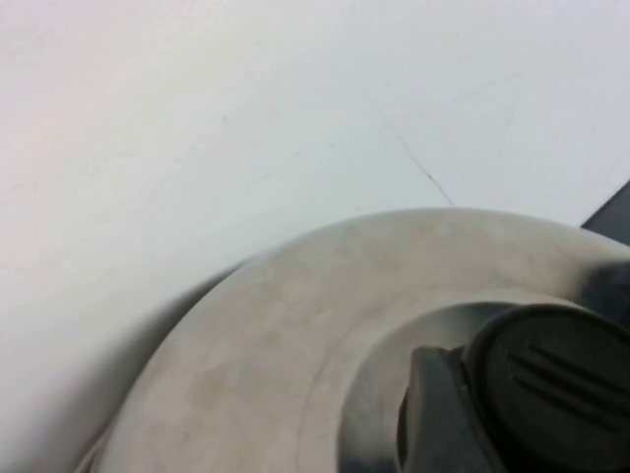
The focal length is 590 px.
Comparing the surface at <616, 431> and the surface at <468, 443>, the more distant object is the surface at <616, 431>.
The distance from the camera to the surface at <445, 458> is 75mm.
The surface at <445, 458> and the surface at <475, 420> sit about 12mm from each other.
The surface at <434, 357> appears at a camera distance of 107mm.
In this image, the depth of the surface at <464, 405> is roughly 88mm.
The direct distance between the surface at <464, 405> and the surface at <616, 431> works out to 33mm.
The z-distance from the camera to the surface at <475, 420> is 85mm.
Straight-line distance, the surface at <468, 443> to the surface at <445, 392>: 14mm.
